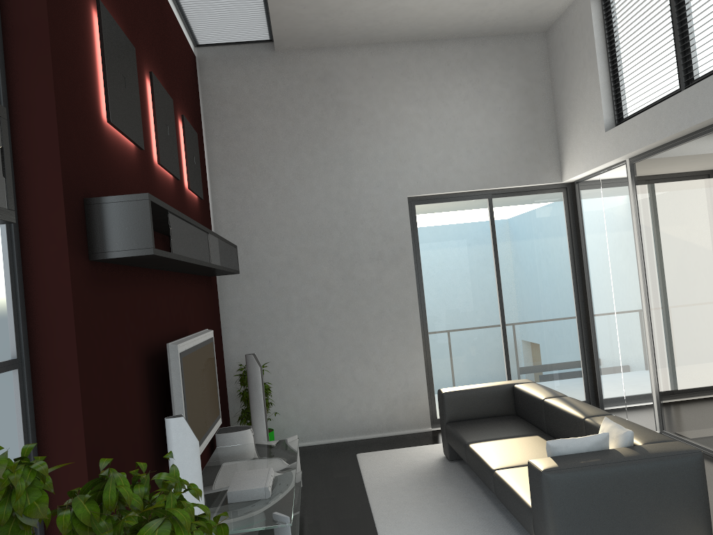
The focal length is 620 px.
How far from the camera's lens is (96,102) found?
3301mm

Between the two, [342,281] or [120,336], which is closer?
[120,336]

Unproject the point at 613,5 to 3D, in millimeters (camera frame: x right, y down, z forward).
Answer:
(2526, -2581, 6078)

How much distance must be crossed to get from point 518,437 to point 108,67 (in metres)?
3.97

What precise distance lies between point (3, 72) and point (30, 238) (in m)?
0.74

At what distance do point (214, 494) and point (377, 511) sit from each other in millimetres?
1276

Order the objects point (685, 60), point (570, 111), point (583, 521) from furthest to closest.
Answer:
point (570, 111) → point (685, 60) → point (583, 521)

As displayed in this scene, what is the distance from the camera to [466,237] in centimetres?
727

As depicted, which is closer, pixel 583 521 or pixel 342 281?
pixel 583 521

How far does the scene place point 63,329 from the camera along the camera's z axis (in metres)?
2.70

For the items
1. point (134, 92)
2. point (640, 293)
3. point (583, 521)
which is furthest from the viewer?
point (640, 293)

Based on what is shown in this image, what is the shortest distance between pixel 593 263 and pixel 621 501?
4.18 meters

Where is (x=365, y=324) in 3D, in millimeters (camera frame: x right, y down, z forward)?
(99, 647, 7044)

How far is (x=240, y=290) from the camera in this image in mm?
6956

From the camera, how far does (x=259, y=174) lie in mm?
7020

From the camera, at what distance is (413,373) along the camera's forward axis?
7.06m

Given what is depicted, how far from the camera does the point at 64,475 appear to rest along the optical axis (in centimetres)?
267

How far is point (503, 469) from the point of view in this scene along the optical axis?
4255mm

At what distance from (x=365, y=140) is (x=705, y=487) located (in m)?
4.96

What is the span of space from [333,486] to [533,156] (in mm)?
4363

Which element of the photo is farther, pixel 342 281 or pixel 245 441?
pixel 342 281

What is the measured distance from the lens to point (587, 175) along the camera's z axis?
22.8ft

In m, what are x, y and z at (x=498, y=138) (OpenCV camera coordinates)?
(1.66, -1.51, 7.24)
